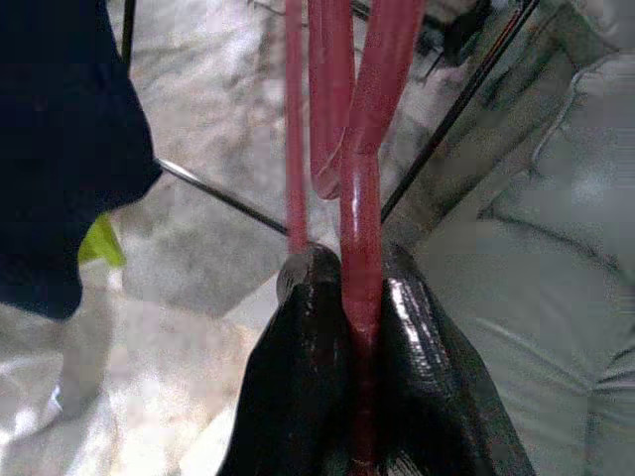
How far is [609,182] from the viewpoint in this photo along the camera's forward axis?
41.1cm

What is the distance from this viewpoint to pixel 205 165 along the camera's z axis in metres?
0.868

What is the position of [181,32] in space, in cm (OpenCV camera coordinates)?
(-34.5, -50.7, 99.8)

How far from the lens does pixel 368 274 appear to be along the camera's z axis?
6.6 centimetres

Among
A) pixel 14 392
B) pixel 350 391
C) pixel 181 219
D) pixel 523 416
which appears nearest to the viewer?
pixel 350 391

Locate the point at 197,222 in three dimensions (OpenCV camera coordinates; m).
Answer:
(-0.251, -0.024, 0.833)

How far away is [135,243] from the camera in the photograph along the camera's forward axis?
31.07 inches

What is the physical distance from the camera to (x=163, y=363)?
0.712 meters

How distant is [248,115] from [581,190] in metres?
0.726

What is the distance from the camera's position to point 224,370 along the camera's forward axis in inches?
27.89

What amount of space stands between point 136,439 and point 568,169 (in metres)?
0.725

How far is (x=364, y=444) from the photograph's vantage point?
6.8 cm

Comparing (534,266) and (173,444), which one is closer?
(534,266)

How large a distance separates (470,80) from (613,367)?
0.392 metres

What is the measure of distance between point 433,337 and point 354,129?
34 millimetres

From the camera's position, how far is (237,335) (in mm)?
740

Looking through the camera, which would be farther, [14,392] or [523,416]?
[14,392]
